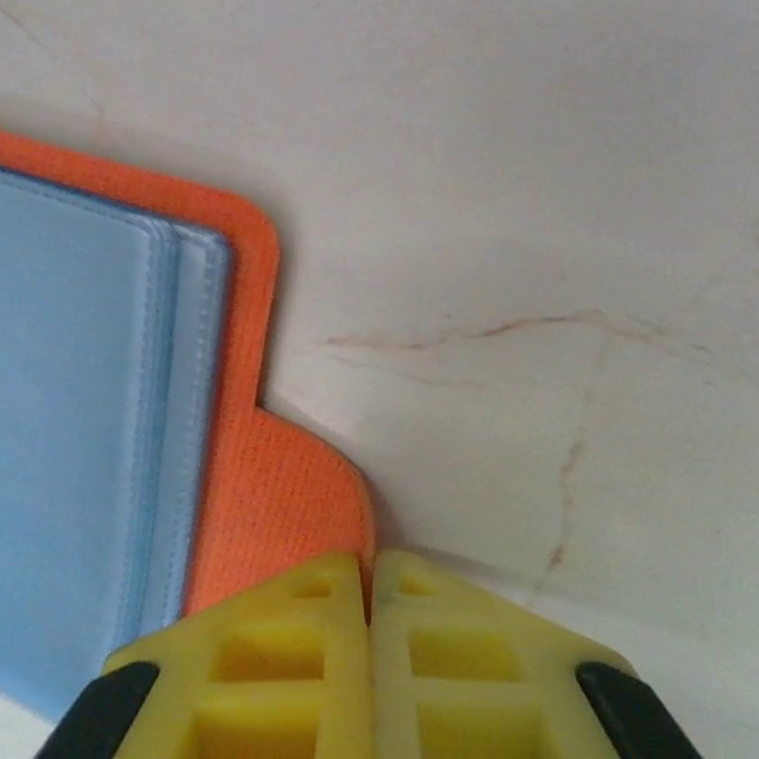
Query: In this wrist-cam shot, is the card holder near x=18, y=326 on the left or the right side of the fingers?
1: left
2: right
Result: 1
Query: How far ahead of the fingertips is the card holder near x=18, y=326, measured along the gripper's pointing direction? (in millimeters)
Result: 20 mm
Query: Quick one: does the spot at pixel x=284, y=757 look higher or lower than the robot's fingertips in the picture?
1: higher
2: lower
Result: 2
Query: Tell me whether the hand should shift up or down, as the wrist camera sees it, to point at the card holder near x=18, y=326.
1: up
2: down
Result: 1
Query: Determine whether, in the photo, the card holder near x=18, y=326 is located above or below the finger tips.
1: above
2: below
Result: 1
